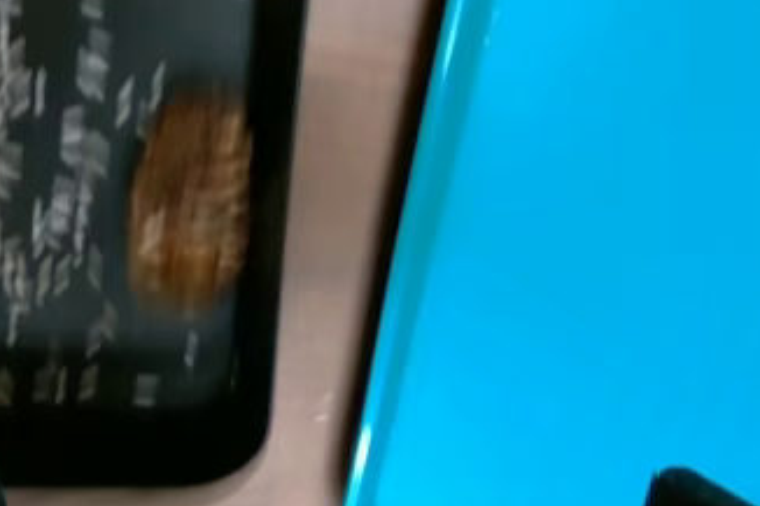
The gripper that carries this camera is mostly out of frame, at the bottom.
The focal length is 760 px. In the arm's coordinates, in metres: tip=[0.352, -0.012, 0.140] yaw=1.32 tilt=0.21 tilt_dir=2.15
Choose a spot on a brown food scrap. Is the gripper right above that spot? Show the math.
Brown food scrap: pixel (187, 206)
Where the gripper would land: (258, 207)
Offset right in the image ~ -0.020 m
Offset up in the image ~ 0.004 m
Image right, in the arm's axes = (cos(yaw), sin(yaw)) = (cos(1.32), sin(1.32)) = (0.248, 0.969)
Image up, in the arm's axes = (-sin(yaw), cos(yaw)) = (-0.969, 0.248)
Move = offset right * image right + offset up * image up = -0.020 * (0.248, 0.969) + 0.004 * (-0.969, 0.248) = (-0.009, -0.018) m
Goal = tip + move = (0.352, -0.012) + (-0.009, -0.018) = (0.343, -0.030) m
Distance to move = sqrt((-0.009)**2 + (-0.018)**2) = 0.02012 m
Lined up (within 0.02 m)? 0.02012 >= 0.02, so no
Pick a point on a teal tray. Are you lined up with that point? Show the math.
Teal tray: pixel (730, 280)
Where the gripper would land: (258, 207)
Offset right in the image ~ 0.166 m
Offset up in the image ~ -0.035 m
Image right, in the arm's axes = (cos(yaw), sin(yaw)) = (cos(1.32), sin(1.32)) = (0.248, 0.969)
Image up, in the arm's axes = (-sin(yaw), cos(yaw)) = (-0.969, 0.248)
Move = offset right * image right + offset up * image up = 0.166 * (0.248, 0.969) + (-0.035) * (-0.969, 0.248) = (0.075, 0.152) m
Goal = tip + move = (0.352, -0.012) + (0.075, 0.152) = (0.427, 0.140) m
Distance to move = sqrt(0.075**2 + 0.152**2) = 0.169 m
Lined up (within 0.02 m)? 0.169 >= 0.02, so no
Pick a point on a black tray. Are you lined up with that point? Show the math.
Black tray: pixel (155, 423)
Where the gripper would land: (258, 207)
Offset right in the image ~ -0.034 m
Offset up in the image ~ -0.073 m
Image right, in the arm's axes = (cos(yaw), sin(yaw)) = (cos(1.32), sin(1.32)) = (0.248, 0.969)
Image up, in the arm's axes = (-sin(yaw), cos(yaw)) = (-0.969, 0.248)
Move = offset right * image right + offset up * image up = -0.034 * (0.248, 0.969) + (-0.073) * (-0.969, 0.248) = (0.062, -0.051) m
Goal = tip + move = (0.352, -0.012) + (0.062, -0.051) = (0.414, -0.063) m
Distance to move = sqrt(0.062**2 + (-0.051)**2) = 0.080 m
Lined up (within 0.02 m)? 0.080 >= 0.02, so no
